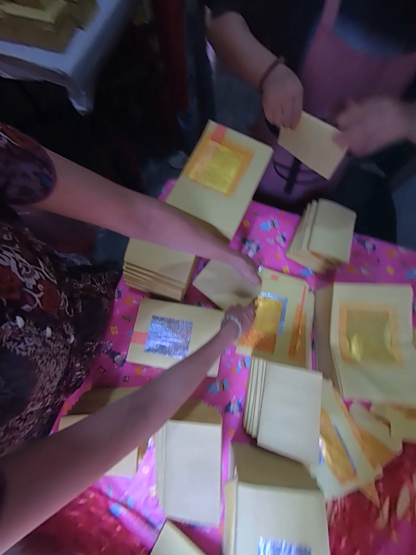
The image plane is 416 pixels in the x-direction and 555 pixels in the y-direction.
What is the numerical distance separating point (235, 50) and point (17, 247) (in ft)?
2.085

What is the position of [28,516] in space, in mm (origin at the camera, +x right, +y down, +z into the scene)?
(-155, 207, 185)

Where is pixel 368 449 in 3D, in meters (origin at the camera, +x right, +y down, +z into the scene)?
(0.395, 0.422, 0.497)

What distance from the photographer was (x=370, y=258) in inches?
24.70

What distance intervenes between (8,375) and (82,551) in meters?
0.554

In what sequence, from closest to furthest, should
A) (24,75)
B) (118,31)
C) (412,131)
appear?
(412,131) < (24,75) < (118,31)

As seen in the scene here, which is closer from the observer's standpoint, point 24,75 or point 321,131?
point 321,131

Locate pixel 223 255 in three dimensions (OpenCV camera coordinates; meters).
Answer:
(0.034, -0.046, 0.440)

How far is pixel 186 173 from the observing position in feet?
1.557

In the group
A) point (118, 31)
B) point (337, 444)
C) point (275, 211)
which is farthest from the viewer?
point (118, 31)

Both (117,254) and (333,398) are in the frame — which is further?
(117,254)

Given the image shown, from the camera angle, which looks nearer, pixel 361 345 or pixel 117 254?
pixel 361 345

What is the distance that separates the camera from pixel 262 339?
581 mm

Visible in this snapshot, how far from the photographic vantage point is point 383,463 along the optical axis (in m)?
0.488

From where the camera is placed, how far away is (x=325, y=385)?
1.852ft

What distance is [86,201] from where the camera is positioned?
270mm

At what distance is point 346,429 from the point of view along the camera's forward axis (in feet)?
1.697

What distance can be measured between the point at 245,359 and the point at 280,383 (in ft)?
0.482

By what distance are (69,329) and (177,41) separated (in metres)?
1.464

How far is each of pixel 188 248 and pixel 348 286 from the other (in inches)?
13.67

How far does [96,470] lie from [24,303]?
195 millimetres

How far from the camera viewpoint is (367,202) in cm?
105.2

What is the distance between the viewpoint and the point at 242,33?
1.514ft
